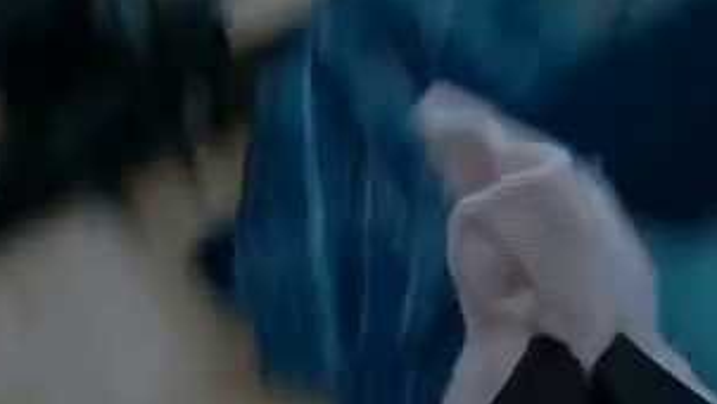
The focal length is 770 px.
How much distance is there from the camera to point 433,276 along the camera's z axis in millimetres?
451

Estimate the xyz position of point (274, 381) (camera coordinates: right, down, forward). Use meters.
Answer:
(-0.050, 0.112, 0.492)

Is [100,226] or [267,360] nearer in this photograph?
[267,360]

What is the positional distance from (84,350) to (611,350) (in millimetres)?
541

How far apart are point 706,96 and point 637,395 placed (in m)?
0.287

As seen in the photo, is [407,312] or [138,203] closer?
[407,312]

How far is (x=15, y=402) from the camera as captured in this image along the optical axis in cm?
56.5

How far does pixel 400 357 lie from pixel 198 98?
20.3 centimetres

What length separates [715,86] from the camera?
326mm

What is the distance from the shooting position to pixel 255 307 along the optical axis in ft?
1.635

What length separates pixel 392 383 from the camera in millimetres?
458

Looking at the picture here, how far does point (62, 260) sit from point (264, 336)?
223 millimetres

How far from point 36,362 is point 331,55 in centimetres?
29.7

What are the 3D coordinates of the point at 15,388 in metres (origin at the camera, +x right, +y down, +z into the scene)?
(-0.230, 0.128, 0.572)

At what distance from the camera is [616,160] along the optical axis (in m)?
0.324

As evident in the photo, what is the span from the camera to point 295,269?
47.9cm

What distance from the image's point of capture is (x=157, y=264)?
24.21 inches

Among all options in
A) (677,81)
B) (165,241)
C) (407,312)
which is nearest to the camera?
(677,81)

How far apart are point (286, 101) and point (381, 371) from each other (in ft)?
0.591

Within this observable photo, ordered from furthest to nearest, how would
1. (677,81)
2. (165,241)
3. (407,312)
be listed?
(165,241), (407,312), (677,81)

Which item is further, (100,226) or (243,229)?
(100,226)

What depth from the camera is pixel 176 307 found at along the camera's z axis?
0.585 meters

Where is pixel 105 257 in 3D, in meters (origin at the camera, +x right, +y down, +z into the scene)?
(-0.189, 0.044, 0.632)
